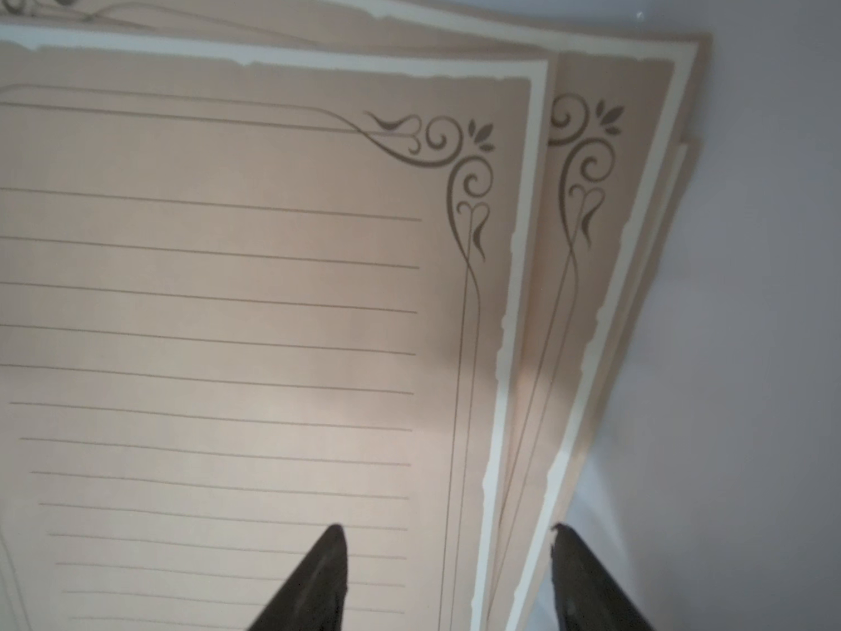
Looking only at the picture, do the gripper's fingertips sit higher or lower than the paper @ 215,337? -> Lower
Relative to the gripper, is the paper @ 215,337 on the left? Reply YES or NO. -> YES
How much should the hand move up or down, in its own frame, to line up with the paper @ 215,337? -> Up by 3.6 cm
